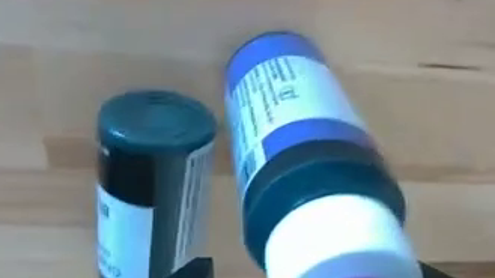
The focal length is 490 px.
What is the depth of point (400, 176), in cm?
19.3
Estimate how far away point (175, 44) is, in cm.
15.0
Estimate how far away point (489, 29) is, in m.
0.160
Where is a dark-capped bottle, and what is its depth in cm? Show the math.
Position in the image: (149, 190)
Opposite edges: (97, 201), (206, 201)
Apparent size = 206 - 97 = 109 px
True size ≈ 3.2 cm
Distance = focal length * true size / apparent size = 490 * 3.2 / 109 = 14.4 cm
